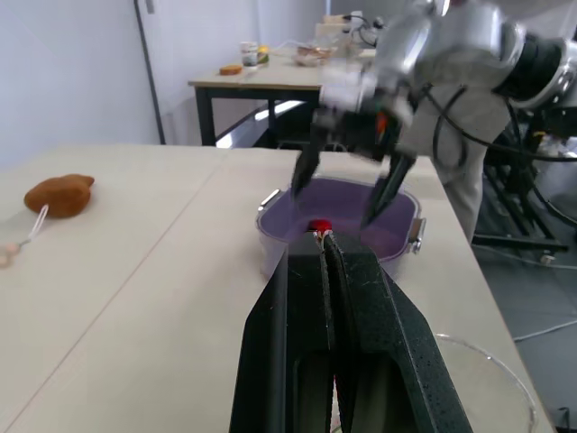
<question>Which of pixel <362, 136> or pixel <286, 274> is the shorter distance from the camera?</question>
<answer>Pixel <286, 274>.</answer>
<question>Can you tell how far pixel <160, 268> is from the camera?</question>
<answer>15.8 in.</answer>
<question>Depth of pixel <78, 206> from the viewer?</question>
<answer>19.6 in.</answer>
